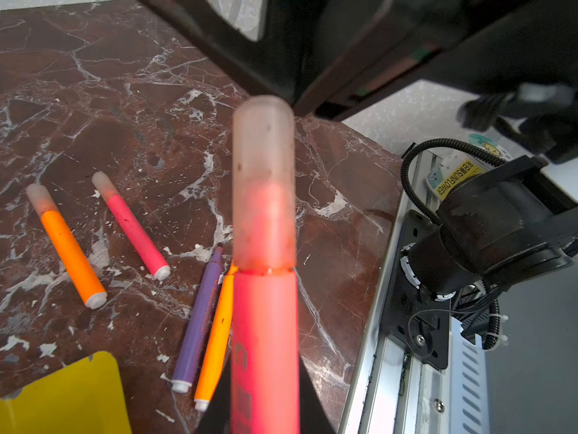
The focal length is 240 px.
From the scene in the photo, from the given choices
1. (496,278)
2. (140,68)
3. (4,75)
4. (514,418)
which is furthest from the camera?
(140,68)

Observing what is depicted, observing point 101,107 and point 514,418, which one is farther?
point 101,107

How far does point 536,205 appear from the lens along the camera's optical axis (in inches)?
8.24

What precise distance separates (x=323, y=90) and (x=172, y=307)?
0.209m

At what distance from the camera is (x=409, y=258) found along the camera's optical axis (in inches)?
12.29

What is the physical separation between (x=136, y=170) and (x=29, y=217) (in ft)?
0.351

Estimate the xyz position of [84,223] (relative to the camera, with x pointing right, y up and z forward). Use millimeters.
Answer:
(-203, -6, 222)

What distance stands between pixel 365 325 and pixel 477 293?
16.1cm

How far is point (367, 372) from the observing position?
0.788ft

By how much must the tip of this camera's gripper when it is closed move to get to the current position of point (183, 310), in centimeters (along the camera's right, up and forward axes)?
(-8.6, -2.8, 11.7)

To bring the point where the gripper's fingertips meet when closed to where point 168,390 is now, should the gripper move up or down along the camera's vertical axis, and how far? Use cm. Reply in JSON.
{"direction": "down", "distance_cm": 7.2}

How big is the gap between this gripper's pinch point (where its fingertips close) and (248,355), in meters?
0.051

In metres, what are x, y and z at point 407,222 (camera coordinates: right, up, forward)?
(0.168, -0.008, 0.370)

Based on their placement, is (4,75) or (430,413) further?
(4,75)

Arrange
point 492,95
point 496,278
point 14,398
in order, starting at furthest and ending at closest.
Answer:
point 496,278, point 14,398, point 492,95

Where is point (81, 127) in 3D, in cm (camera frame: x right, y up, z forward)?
(-26.5, 10.7, 28.4)

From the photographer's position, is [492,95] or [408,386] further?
[408,386]

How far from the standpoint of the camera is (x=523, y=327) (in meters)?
0.342

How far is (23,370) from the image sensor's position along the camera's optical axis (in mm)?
154

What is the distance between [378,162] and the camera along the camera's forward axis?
465mm

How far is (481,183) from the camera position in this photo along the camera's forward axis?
0.749 ft

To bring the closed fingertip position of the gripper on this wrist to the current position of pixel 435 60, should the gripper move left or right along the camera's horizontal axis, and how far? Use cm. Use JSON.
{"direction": "right", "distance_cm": 4.2}

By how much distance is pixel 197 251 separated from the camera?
247 millimetres

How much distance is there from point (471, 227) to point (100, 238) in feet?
1.120

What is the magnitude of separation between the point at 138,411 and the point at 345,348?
0.181 m

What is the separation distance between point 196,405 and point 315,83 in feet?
0.687

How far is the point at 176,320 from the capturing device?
0.205 metres
